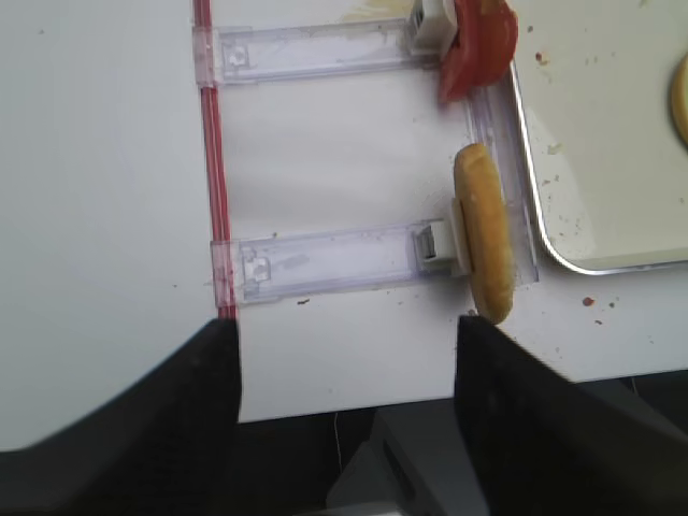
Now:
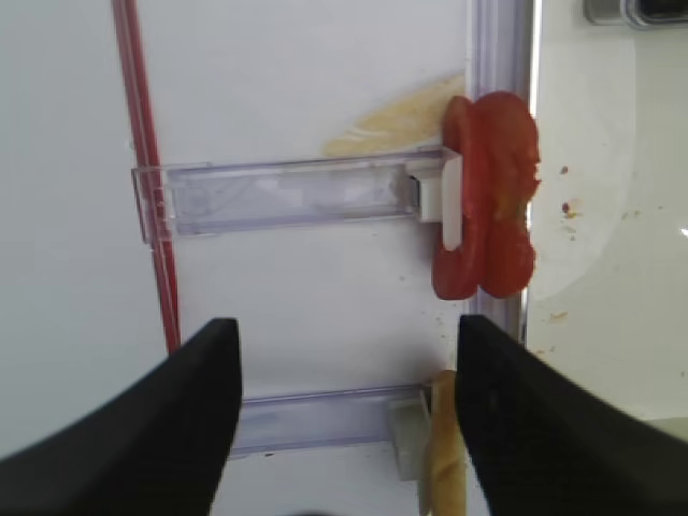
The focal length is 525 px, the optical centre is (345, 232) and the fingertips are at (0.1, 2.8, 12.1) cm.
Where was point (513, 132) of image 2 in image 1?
out of view
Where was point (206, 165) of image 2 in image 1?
[249, 29]
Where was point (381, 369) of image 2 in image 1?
[404, 206]
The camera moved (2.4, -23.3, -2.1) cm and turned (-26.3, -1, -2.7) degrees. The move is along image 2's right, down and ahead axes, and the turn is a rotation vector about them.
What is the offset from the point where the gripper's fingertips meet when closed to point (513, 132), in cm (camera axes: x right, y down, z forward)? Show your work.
In image 1: out of view, so can't triangulate
Depth by eye ≈ 21.4 cm
Right of the camera = (x - centre x) * depth / focal length = (513 - 345) * 21.4 / 525 = 6.8 cm
Down from the camera = (y - centre y) * depth / focal length = (132 - 232) * 21.4 / 525 = -4.1 cm
Offset = (right, down, depth) - fingertips = (6.8, -4.1, 21.4) - (0.1, 2.8, 12.1) = (6.7, -6.9, 9.3) cm
If I closed now, would that point be between the fingertips? no
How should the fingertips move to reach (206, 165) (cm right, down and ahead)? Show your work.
In image 1: (249, 29)
Lens distortion: small
Without the rotation = (249, 29) rotated by (26.3, 1, 2.7) degrees = (244, -345)
Disparity in y = -345 - 165 = -510 px
Pixels from centre = -345 - 232 = -577 px
Depth = (focal length * move down - pixels from centre * move ahead) / disparity = (525 * (-23.3) - (-577) * (-2.1)) / (-510) = (-12232.5 - 1211.7) / (-510) = -13444.2 / (-510) = 26.4 cm
Right of the camera = (x - centre x) * depth / focal length = (206 - 345) * 26.4 / 525 = -7.0 cm
Down from the camera = (y - centre y) * depth / focal length = (165 - 232) * 26.4 / 525 = -3.4 cm
Offset = (right, down, depth) - fingertips = (-7.0, -3.4, 26.4) - (0.1, 2.8, 12.1) = (-7.1, -6.2, 14.3) cm
If I closed now, would that point be between the fingertips? no
